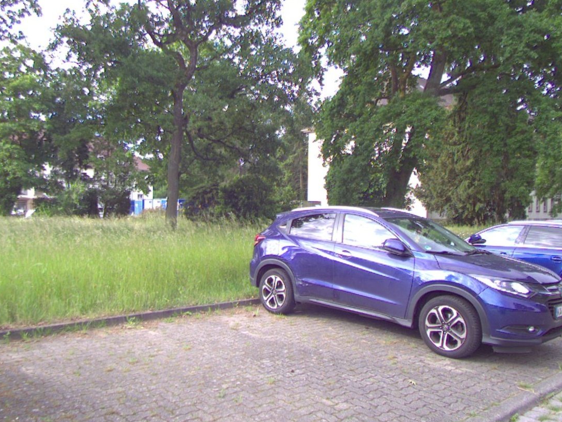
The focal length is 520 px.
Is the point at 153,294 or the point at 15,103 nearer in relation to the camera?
the point at 153,294

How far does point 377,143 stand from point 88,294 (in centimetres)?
2088

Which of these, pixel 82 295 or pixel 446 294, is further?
pixel 82 295

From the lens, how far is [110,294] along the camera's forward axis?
7027mm

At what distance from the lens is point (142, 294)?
7.12 m

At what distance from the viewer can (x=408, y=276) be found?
20.5ft

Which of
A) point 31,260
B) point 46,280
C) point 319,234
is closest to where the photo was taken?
point 46,280

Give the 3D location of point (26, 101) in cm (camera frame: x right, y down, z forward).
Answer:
(-2254, -940, 4332)

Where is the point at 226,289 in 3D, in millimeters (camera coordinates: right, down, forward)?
(-907, 1238, 8439)

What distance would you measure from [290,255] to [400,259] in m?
1.71

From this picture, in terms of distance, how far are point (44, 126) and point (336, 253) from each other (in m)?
42.2

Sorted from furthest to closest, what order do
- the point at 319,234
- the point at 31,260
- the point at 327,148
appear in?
the point at 327,148 > the point at 319,234 > the point at 31,260

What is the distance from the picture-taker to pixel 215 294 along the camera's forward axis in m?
8.16

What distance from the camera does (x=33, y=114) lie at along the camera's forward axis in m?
45.5

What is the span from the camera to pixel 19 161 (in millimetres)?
41732

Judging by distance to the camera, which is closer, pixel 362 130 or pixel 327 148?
pixel 362 130

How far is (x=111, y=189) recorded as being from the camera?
146 feet

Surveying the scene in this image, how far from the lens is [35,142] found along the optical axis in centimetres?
5013

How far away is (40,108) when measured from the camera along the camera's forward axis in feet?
149

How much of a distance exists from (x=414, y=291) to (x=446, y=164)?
40740 millimetres

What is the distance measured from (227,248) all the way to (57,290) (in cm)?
356

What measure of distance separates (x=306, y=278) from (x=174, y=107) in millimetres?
18901

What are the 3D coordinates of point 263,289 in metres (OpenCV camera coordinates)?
(-0.28, 1.14, 7.84)
